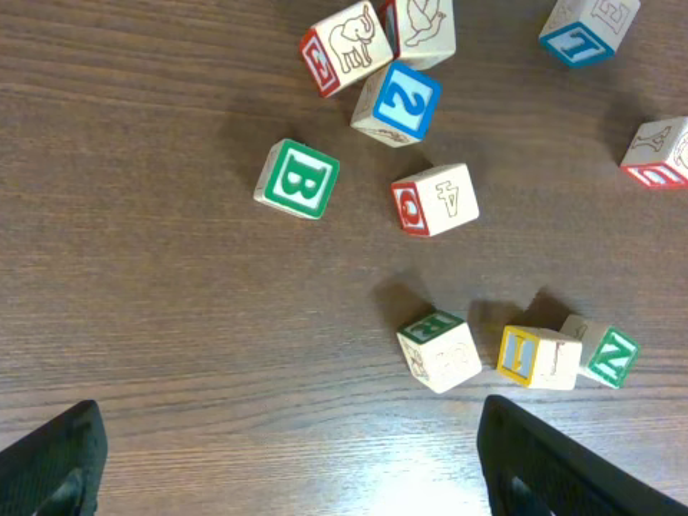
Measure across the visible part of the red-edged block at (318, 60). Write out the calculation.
Physical span ≈ 2.9 cm
Endpoints: (307, 36), (333, 92)
Span in the image = √((333 - 307)² + (92 - 36)²) = 62 px
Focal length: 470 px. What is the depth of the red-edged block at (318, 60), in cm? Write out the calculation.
Depth = focal length × physical span / span in the image = 470 × 2.9 / 62 = 22.0 cm
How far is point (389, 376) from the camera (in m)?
0.27
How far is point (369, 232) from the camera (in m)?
0.26
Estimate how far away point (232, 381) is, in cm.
25.2
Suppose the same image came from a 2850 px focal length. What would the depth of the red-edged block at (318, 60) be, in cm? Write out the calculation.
Depth = focal length × physical span / span in the image = 2850 × 2.9 / 62 = 133.3 cm
